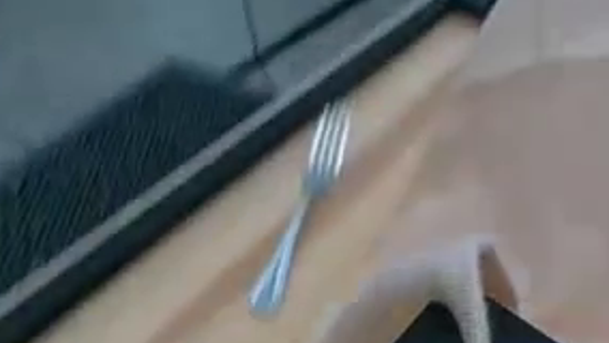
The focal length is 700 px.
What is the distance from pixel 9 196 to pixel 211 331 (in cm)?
51.4

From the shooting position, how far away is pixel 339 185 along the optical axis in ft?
1.785

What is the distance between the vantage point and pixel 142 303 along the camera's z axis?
1.507 ft

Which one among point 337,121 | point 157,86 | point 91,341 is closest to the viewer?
point 91,341

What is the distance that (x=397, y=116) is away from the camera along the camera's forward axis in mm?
614

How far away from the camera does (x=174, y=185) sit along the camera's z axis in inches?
20.83

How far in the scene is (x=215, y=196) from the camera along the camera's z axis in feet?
1.758

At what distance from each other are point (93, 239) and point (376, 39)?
1.112 ft

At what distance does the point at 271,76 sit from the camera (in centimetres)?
214.5

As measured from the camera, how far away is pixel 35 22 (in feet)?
7.752

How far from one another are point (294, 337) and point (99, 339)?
0.118 metres

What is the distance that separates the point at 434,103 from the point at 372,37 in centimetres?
10.5

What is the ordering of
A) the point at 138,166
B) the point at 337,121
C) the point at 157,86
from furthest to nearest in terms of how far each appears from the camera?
the point at 157,86 → the point at 138,166 → the point at 337,121

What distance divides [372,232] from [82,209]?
45.7cm

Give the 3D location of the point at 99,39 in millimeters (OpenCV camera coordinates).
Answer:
(-625, -406, 2288)

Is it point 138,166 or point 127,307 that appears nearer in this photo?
point 127,307

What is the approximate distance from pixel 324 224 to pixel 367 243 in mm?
37

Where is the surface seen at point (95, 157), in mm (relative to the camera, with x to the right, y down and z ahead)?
(-258, -16, 914)

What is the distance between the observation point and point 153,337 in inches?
17.24

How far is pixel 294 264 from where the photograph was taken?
481 millimetres

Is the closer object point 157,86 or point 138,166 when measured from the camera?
point 138,166

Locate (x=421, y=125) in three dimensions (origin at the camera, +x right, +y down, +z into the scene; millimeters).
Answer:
(103, -40, 603)

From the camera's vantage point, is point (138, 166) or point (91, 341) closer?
point (91, 341)
